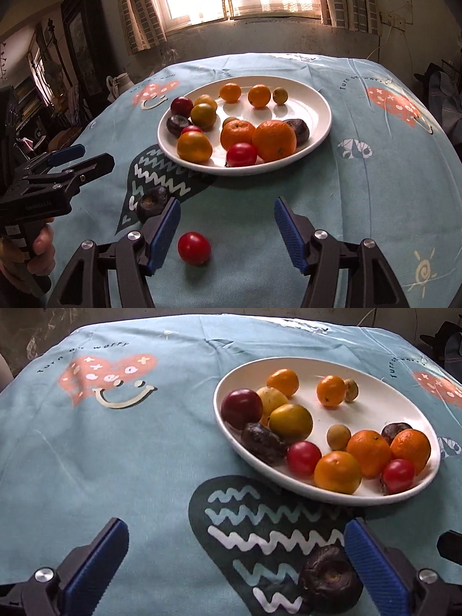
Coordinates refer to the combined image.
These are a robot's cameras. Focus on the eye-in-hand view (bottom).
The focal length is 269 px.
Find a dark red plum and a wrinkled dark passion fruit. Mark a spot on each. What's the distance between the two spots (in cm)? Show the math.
Dark red plum: pixel (240, 405), depth ~ 23.9 cm
Wrinkled dark passion fruit: pixel (330, 585), depth ~ 14.2 cm
Offset across the image ~ 13.3 cm
Depth offset = 23.9 - 14.2 = 9.7 cm
Total distance = sqrt(offset across the image**2 + depth offset**2) = sqrt(13.3**2 + 9.7**2) = 16.5 cm
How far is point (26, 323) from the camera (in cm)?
82.9
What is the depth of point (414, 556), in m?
0.17
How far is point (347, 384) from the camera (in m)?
0.30
